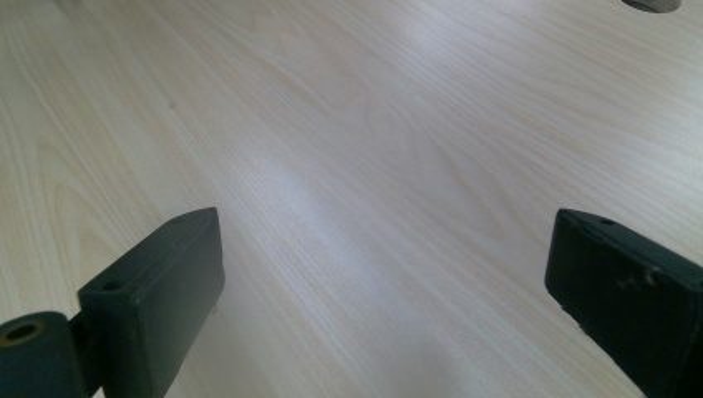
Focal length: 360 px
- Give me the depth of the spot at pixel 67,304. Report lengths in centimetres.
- Close to 17.2 centimetres.
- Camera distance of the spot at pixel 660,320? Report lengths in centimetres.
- The depth is 6.2 centimetres.
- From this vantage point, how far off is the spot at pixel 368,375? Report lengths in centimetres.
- Its depth is about 15.6 centimetres.
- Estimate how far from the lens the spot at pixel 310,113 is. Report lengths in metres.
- I'd say 0.236 metres.
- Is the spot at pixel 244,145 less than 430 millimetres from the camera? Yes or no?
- Yes.
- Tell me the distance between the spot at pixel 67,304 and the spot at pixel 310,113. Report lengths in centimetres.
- 16.6 centimetres
